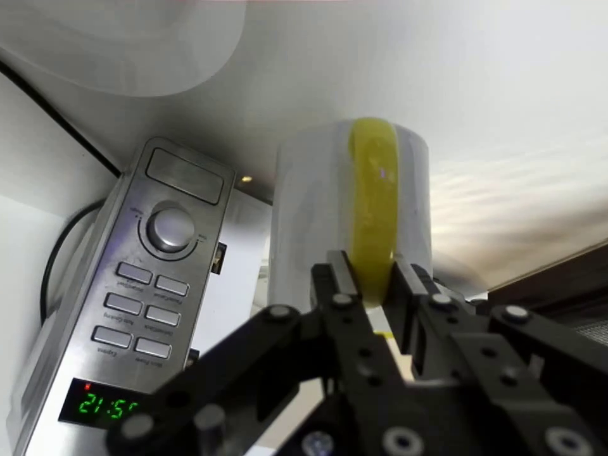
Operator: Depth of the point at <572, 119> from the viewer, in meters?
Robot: The point at <572, 119> sits about 0.280 meters away.
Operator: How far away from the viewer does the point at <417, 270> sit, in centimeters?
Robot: Estimated at 15.7 centimeters.
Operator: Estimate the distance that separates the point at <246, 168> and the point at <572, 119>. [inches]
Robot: Around 9.6 inches, point to point.
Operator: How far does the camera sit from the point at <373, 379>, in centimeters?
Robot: About 8.9 centimeters from the camera.
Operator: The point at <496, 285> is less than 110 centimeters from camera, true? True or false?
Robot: True
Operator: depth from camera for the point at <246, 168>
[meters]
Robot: About 0.384 meters.
